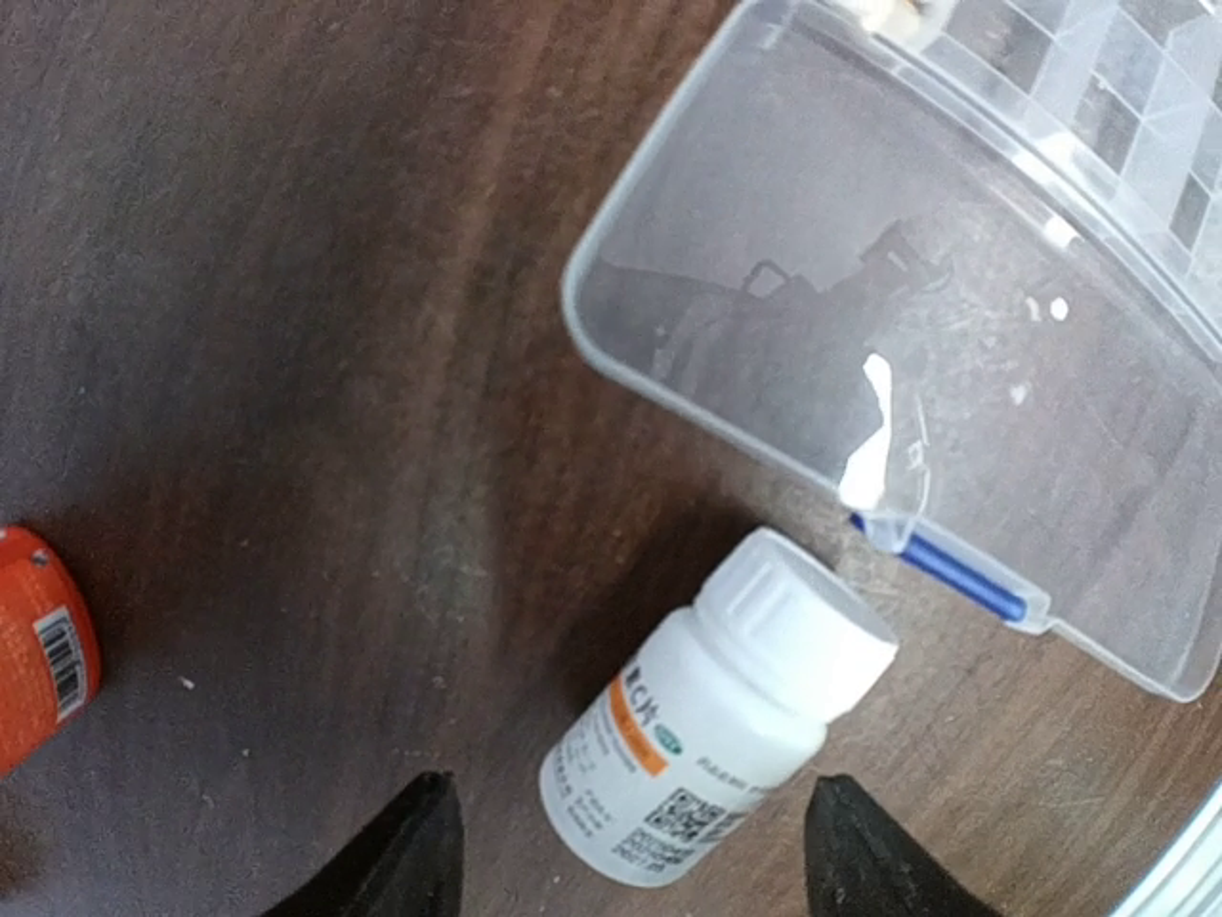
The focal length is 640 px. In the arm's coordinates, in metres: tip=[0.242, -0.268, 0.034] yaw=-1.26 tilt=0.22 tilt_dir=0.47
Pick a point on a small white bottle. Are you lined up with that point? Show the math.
Small white bottle: at (716, 736)
Going straight down, the gripper lands at: (636, 811)
Error right in the image ≈ 0.011 m
Error up in the image ≈ 0.018 m
Image right, in the arm's axes = (cos(yaw), sin(yaw)) = (cos(-1.26), sin(-1.26)) = (0.306, -0.952)
Image up, in the arm's axes = (-sin(yaw), cos(yaw)) = (0.952, 0.306)
Move = error right * image right + error up * image up = 0.011 * (0.306, -0.952) + 0.018 * (0.952, 0.306) = (0.021, -0.005) m
New position = tip + move = (0.242, -0.268) + (0.021, -0.005) = (0.263, -0.273) m
Distance to move = sqrt(0.021^2 + (-0.005)^2) = 0.022 m
Lined up (within 0.02 m)? 0.022 >= 0.02, so no
